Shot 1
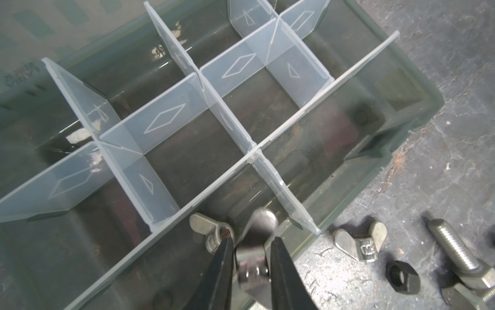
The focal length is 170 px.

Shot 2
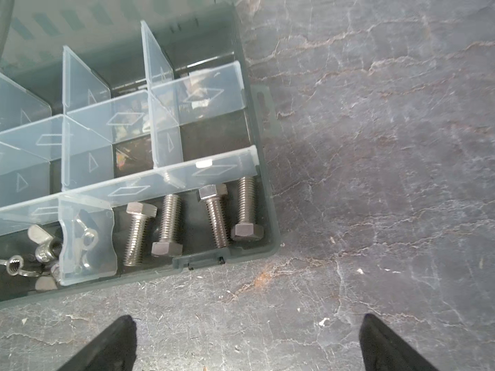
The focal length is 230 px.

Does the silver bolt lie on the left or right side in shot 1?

Right.

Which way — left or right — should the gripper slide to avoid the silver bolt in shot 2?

Right.

